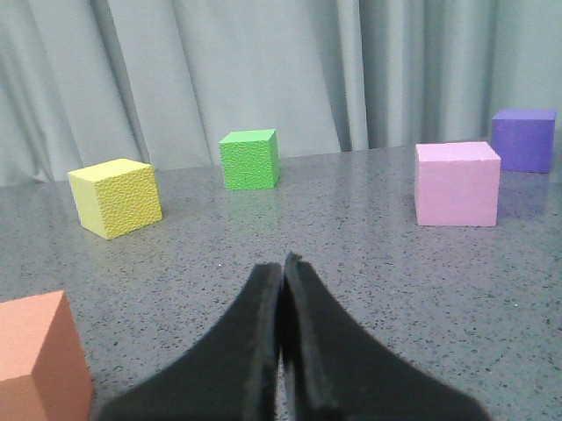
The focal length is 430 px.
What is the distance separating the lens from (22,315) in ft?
0.625

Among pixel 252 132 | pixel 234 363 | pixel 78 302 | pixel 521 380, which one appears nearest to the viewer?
pixel 234 363

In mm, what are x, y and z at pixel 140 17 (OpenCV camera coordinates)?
(-186, -227, 569)

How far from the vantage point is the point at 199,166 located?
0.643 metres

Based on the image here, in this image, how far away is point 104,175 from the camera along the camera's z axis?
41.0cm

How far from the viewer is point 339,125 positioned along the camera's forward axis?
65.0cm

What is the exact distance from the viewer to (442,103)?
0.655 metres

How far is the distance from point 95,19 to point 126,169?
0.279 m

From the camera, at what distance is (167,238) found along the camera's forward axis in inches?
15.96

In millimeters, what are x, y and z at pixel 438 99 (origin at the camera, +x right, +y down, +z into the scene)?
(238, -139, 656)

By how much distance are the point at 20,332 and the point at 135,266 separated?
0.181 metres

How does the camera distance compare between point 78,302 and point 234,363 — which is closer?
point 234,363

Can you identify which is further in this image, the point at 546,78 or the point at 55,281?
the point at 546,78

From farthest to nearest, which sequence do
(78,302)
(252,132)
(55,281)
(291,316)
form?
(252,132)
(55,281)
(78,302)
(291,316)

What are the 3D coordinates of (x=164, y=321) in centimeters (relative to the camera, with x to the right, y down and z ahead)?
(-7.6, 8.5, 28.1)

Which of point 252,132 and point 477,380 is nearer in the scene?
point 477,380

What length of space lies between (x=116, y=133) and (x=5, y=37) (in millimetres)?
186

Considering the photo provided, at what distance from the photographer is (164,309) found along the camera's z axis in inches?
11.57

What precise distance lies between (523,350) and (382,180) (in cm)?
29.4

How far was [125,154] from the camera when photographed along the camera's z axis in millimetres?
631

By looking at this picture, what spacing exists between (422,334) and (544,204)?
0.232 metres

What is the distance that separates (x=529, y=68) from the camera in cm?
64.2

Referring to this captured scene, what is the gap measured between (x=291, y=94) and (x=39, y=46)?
34.6 cm
